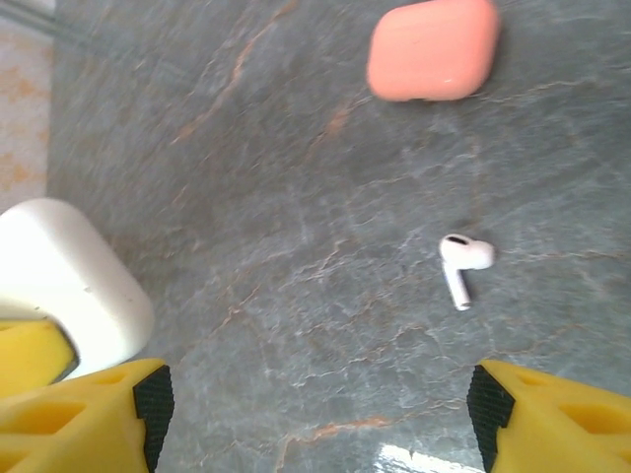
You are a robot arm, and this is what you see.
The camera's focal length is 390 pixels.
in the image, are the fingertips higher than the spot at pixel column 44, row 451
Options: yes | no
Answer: yes
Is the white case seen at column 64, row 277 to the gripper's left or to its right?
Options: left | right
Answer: left
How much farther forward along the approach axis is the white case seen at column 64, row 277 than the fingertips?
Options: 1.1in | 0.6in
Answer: 1.1in
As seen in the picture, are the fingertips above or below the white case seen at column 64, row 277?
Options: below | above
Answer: below
